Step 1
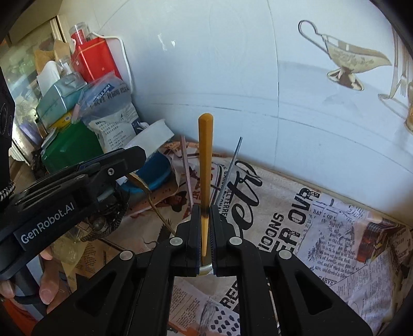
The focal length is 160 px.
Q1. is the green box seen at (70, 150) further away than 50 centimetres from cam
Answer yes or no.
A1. No

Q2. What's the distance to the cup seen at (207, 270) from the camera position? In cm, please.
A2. 18.0

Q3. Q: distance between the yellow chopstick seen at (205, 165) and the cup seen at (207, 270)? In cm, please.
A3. 16.0

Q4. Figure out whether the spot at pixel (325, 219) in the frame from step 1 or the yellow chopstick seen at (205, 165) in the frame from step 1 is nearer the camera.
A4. yellow chopstick seen at (205, 165) in the frame from step 1

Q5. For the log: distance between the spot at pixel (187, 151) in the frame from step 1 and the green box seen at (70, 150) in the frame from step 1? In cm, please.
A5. 32.1

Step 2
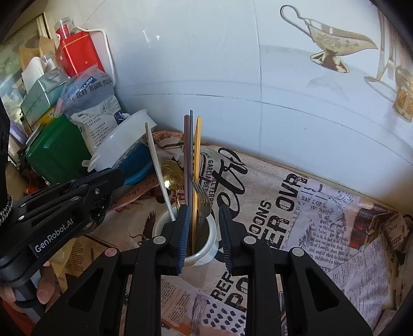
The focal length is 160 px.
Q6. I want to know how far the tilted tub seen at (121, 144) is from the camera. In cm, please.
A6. 26.9

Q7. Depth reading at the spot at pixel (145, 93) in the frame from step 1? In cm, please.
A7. 37.6

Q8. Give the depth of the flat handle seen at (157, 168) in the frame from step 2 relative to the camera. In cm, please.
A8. 20.4

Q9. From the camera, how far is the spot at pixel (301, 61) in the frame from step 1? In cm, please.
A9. 13.8

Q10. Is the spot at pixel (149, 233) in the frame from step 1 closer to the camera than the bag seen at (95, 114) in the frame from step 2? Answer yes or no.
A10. No

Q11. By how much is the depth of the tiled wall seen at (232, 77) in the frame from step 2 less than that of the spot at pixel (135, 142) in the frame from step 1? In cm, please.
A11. 6.5

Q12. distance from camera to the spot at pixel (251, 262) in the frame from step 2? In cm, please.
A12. 6.7

